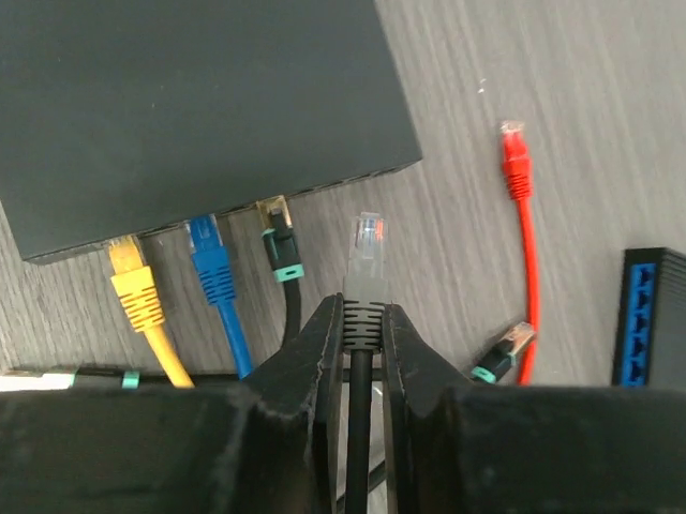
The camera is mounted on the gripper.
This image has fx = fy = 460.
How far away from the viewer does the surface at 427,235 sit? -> 9.4 inches
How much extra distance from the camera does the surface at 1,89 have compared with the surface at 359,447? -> 1.7 inches
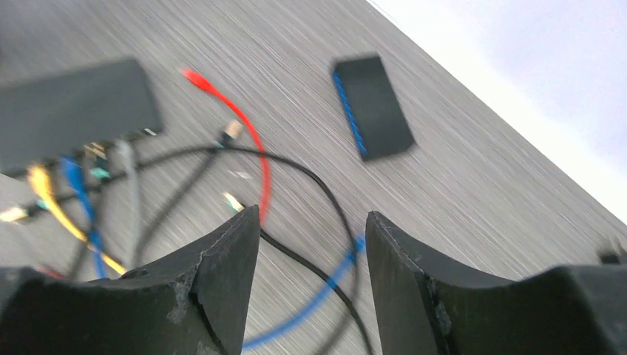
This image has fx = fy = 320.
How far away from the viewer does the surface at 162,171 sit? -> 14.4 inches
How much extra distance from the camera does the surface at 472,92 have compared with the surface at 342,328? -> 4.8 inches
